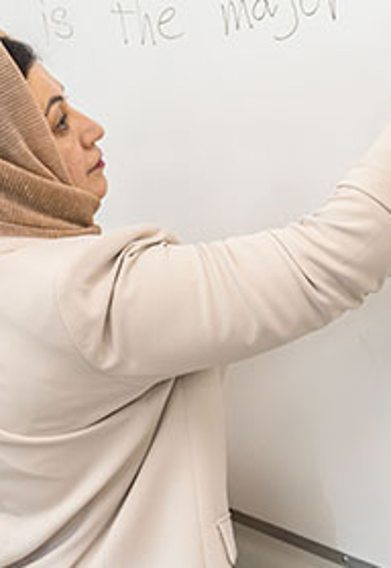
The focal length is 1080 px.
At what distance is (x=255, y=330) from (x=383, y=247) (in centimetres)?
14

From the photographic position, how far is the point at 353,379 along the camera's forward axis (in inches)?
46.4

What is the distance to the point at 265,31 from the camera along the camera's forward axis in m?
1.16

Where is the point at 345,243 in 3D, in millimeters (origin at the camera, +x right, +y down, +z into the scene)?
(135, -37, 962)

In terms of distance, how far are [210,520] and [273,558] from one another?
9.0 inches

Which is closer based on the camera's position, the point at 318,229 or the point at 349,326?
the point at 318,229

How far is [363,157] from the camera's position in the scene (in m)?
1.01

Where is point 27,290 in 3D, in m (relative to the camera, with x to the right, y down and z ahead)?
(-0.16, 0.01, 1.03)

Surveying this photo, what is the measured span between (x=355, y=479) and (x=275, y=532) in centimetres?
18

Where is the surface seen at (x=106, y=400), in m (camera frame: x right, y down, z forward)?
(-0.09, 0.12, 1.08)

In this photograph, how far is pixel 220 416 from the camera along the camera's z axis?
1181mm

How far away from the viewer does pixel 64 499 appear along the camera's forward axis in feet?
3.79

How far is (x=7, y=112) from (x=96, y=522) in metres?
0.44

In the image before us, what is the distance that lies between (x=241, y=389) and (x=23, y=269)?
39 cm

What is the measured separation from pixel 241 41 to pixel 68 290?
37cm

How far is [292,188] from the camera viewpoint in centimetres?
118

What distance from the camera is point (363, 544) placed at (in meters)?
1.21

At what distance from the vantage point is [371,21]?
105 cm

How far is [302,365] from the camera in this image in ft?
4.05
